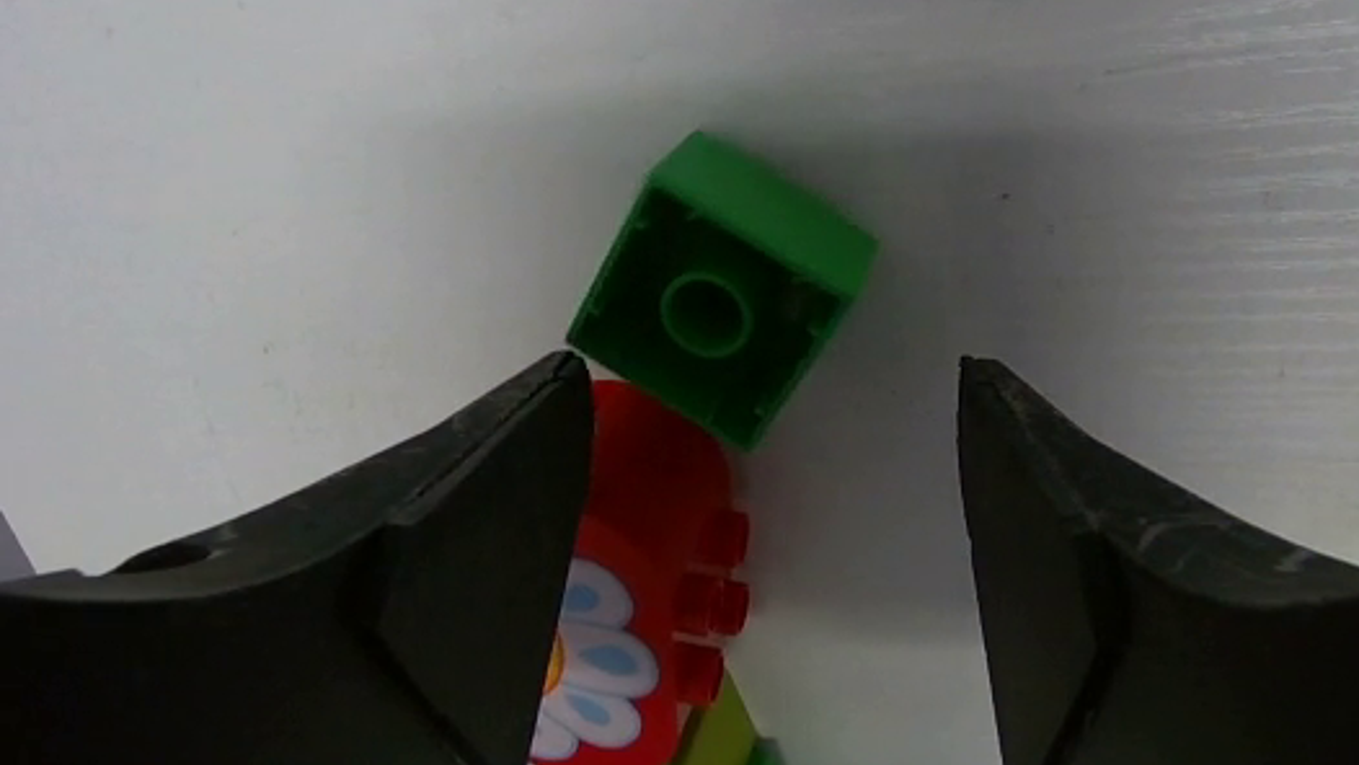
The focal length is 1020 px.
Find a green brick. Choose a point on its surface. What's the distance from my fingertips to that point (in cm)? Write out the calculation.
Where the fingertips would meet: pixel (770, 380), depth: about 14.9 cm
Green brick: pixel (732, 275), depth: about 14.3 cm
Forward = object depth - fingertip depth = 14.3 - 14.9 = -0.6 cm
Right of the fingertips: about -0.5 cm
Down from the fingertips: about -1.5 cm
Distance = sqrt(forward^2 + right^2 + down^2) = sqrt((-0.6)^2 + (-0.5)^2 + (-1.5)^2) = 1.7 cm
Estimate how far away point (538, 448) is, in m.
0.120
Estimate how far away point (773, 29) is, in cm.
14.4
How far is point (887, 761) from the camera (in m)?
0.204
